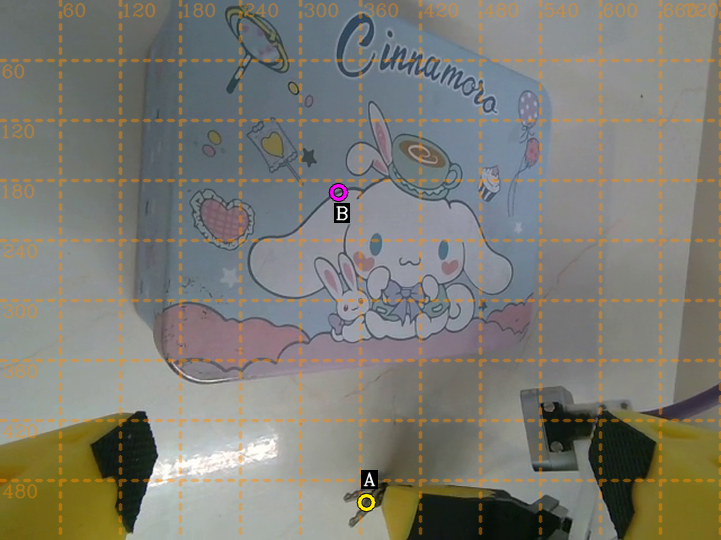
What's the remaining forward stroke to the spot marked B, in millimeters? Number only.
80
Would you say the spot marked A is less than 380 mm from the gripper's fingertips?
yes
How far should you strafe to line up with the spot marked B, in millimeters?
left 10
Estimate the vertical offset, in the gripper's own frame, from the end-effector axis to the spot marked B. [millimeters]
up 30
